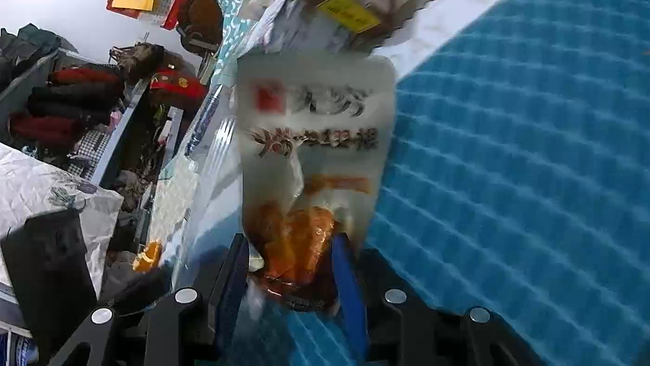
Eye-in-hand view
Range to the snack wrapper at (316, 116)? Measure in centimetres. approx. 11.6 centimetres
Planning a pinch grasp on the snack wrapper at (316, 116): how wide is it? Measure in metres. approx. 0.061 metres
